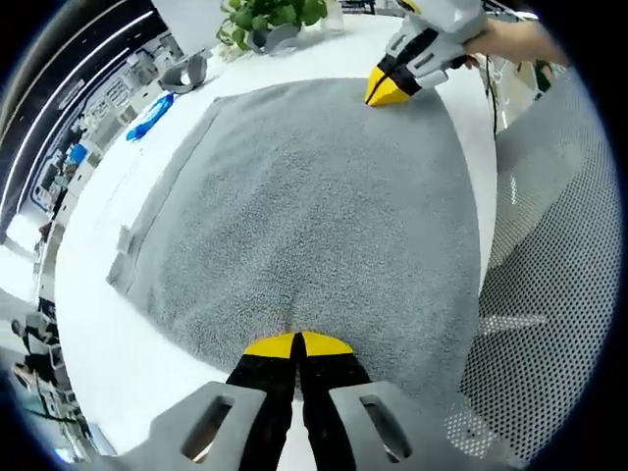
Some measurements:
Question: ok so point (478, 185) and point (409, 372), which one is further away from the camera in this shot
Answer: Point (478, 185)

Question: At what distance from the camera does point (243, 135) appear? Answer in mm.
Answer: 213 millimeters

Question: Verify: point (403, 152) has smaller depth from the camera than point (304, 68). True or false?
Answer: True

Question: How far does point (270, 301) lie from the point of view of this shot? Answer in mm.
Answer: 129 millimeters

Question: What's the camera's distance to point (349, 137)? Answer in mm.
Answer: 174 millimeters

